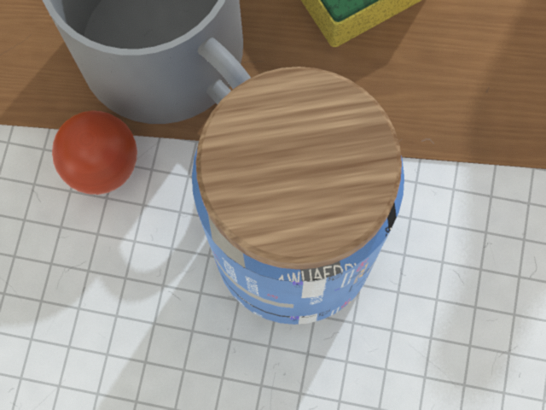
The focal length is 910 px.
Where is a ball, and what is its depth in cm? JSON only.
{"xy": [94, 152], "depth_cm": 44.5}
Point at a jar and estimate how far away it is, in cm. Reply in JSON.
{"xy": [297, 191], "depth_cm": 32.9}
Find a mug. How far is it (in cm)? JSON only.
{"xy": [159, 70], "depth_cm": 42.5}
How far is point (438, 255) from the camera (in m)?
0.474
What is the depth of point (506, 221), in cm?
47.8
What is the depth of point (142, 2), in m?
0.506
